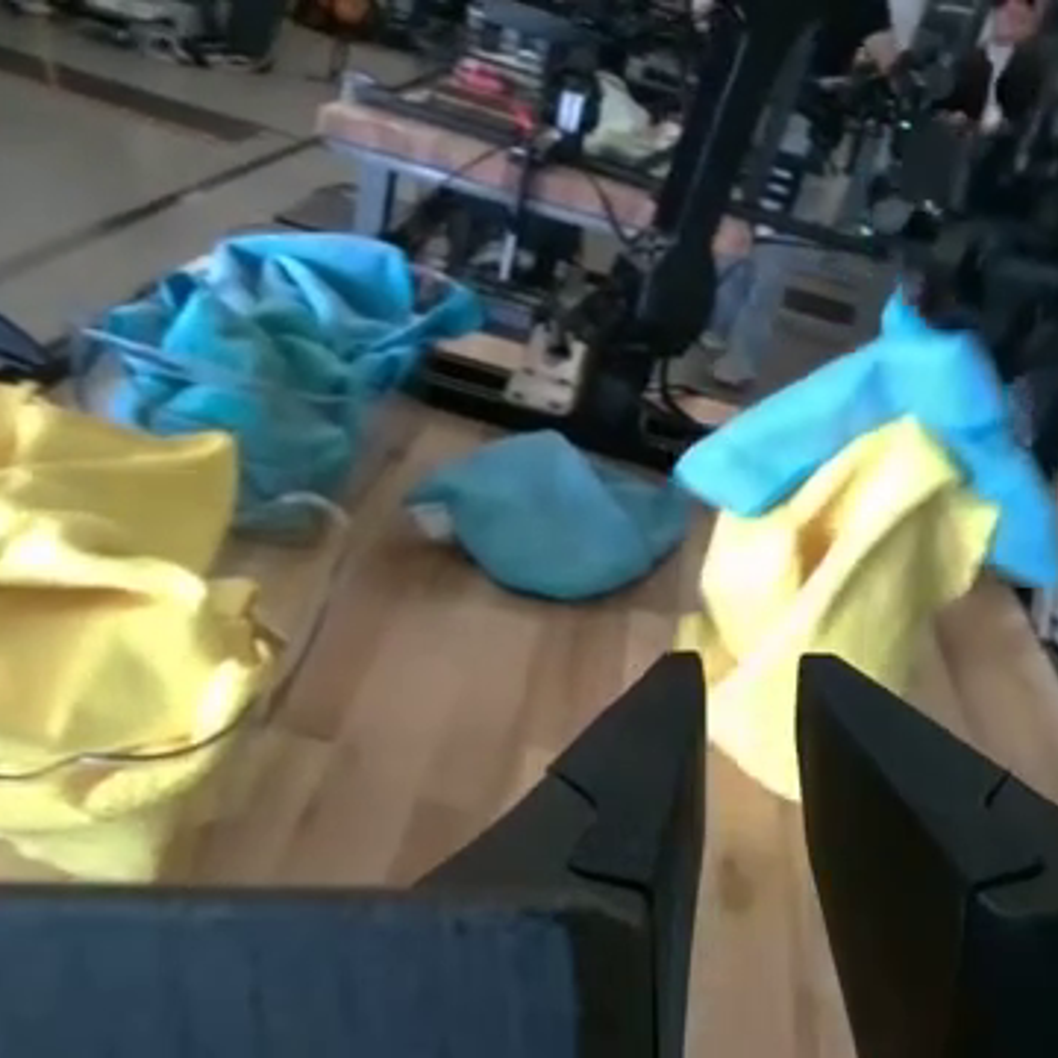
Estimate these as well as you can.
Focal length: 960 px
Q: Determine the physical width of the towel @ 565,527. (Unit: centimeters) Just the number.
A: 15.1
